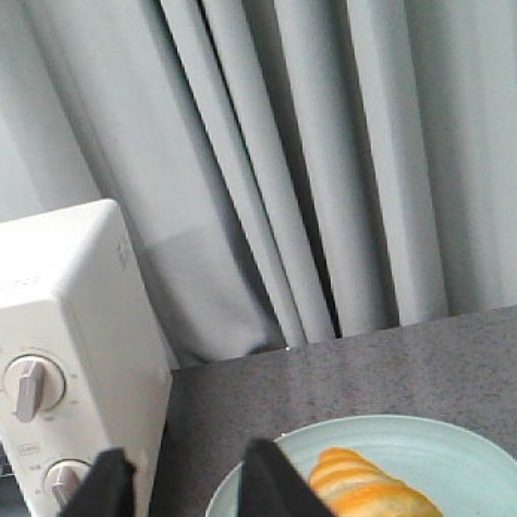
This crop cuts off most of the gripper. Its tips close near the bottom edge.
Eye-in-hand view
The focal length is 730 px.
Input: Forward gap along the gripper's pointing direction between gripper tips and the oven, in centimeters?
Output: 30.4
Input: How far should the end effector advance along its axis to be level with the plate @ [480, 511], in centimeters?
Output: 27.7
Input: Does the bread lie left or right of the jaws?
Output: right
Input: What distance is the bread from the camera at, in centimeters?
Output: 41.2
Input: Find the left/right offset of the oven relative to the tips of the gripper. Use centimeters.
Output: left: 6.1
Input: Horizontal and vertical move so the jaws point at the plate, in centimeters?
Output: right: 18.4, down: 21.0
